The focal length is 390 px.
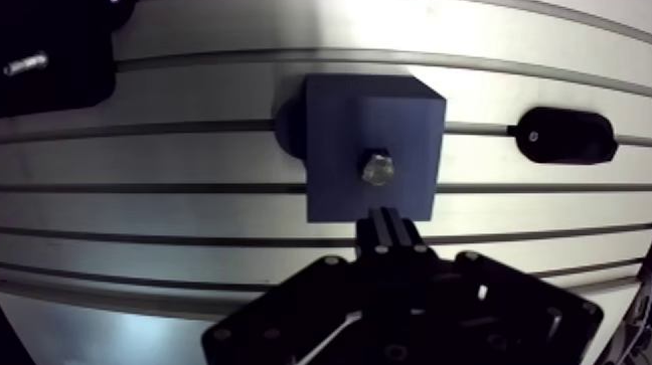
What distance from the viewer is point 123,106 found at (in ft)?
0.843

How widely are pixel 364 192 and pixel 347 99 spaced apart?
0.178ft

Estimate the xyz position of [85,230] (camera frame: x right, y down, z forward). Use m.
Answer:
(-0.221, 0.044, 0.303)

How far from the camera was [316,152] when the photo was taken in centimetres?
20.5

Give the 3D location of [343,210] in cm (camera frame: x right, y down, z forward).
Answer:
(1.0, 1.6, 22.1)

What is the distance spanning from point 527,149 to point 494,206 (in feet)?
0.195

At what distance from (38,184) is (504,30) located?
16.10 inches

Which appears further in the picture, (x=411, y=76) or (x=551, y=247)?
(x=551, y=247)

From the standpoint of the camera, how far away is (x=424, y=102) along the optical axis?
19.5cm

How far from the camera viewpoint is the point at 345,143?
204mm

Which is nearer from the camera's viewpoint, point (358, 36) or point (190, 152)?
point (358, 36)

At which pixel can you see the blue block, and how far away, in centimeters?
[333, 134], 20.1 centimeters

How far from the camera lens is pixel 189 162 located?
0.280 metres

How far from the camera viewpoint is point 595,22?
244 mm

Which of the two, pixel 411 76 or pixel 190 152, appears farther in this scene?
pixel 190 152

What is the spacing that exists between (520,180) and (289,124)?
0.644ft

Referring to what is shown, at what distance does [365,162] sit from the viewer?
20.2 cm

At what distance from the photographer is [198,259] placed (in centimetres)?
31.9
